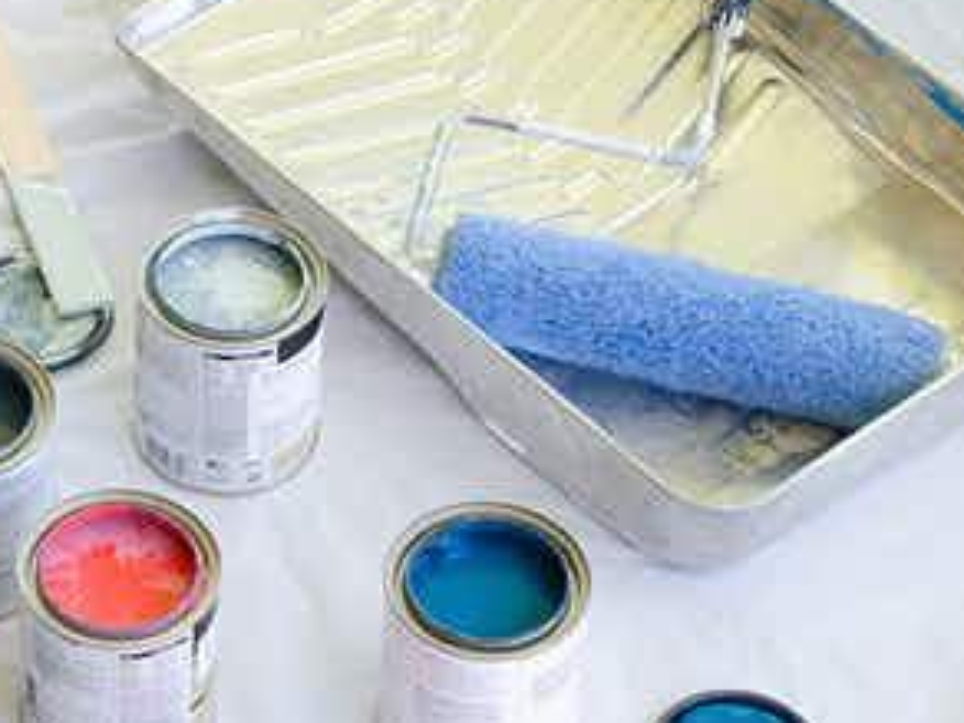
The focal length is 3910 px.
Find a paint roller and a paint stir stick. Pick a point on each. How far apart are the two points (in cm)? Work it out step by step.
Paint roller: pixel (688, 321), depth ≈ 173.2 cm
Paint stir stick: pixel (8, 120), depth ≈ 193.7 cm
Gap in the image plane ≈ 32.1 cm
Depth gap = 193.7 - 173.2 = 20.5 cm
Straight-line distance = √(gap in the image plane² + depth gap²) = √(32.1² + 20.5²) = 38.1 cm
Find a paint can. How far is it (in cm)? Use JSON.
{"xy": [483, 652], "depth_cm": 158.9}
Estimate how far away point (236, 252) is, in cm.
175.1
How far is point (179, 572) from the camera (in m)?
1.647
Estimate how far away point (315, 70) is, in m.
1.932
